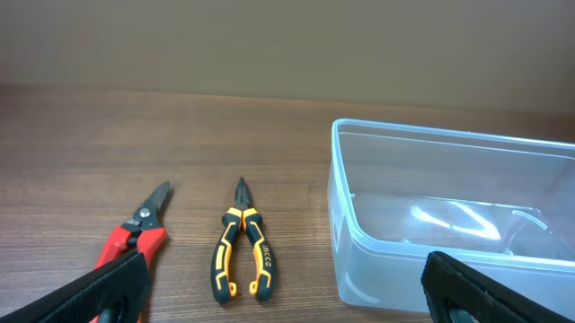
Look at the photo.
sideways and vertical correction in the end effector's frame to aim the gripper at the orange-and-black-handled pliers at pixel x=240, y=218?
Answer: The gripper should go 5.0 centimeters left and 11.5 centimeters down.
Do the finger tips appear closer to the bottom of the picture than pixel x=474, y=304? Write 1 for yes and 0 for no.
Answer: 0.
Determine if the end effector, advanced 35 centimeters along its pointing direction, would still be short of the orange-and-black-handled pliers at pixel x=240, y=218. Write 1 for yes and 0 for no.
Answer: 0
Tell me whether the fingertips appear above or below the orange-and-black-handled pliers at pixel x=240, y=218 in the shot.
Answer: In the shot, the fingertips are below the orange-and-black-handled pliers at pixel x=240, y=218.
